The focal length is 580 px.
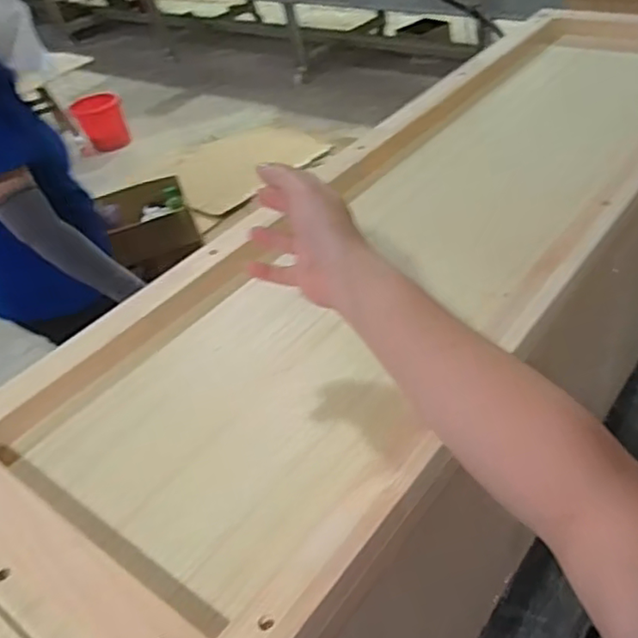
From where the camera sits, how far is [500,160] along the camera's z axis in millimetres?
732

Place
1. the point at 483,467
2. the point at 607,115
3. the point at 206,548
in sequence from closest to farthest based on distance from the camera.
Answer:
the point at 483,467 < the point at 206,548 < the point at 607,115

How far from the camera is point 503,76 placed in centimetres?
89.4

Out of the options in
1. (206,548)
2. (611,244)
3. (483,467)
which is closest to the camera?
(483,467)

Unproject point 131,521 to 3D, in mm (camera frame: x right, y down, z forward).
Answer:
(-134, 151, 446)

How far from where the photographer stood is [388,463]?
0.399 meters

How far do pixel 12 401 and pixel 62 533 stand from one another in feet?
0.596

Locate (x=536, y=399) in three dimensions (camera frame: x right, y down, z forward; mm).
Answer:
(127, 47, 318)

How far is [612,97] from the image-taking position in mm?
787

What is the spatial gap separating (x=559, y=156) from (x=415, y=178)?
0.585 feet

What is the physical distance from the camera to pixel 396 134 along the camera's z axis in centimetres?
79.1

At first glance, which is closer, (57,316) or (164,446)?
(164,446)

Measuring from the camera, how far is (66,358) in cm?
59.3

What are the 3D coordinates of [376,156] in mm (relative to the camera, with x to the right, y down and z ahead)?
(79, -203, 763)

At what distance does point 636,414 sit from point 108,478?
75.0 centimetres

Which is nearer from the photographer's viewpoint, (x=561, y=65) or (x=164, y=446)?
(x=164, y=446)

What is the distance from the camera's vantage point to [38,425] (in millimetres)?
550

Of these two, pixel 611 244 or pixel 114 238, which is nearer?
pixel 611 244

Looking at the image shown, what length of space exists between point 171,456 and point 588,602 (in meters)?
0.347

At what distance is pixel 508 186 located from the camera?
0.670 m

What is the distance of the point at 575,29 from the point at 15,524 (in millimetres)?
1048

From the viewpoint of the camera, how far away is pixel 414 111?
84.2 centimetres

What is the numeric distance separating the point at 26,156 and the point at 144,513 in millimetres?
1033
